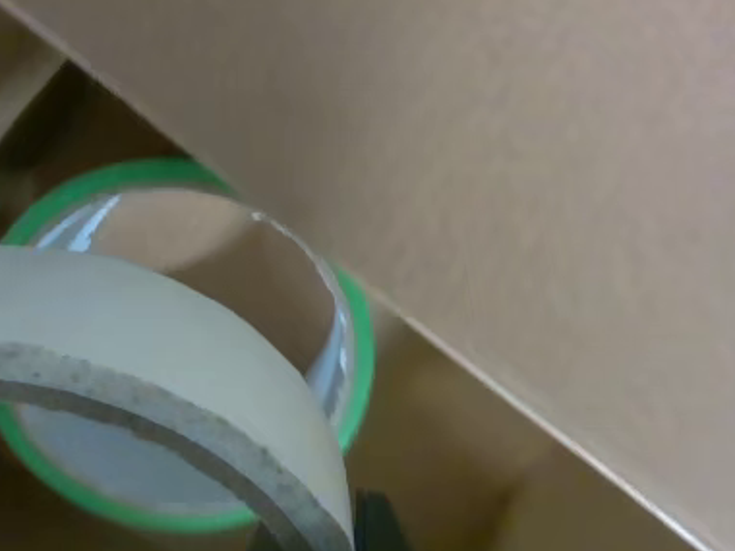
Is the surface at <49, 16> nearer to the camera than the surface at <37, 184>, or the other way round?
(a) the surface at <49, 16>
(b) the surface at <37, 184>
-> (a) the surface at <49, 16>
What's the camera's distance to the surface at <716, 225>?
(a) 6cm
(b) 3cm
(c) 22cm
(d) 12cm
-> (d) 12cm
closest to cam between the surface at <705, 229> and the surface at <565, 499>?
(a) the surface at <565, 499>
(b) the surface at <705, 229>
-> (b) the surface at <705, 229>
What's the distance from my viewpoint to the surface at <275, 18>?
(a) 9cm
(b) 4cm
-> (a) 9cm
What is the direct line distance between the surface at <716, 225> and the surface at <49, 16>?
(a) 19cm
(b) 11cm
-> (b) 11cm
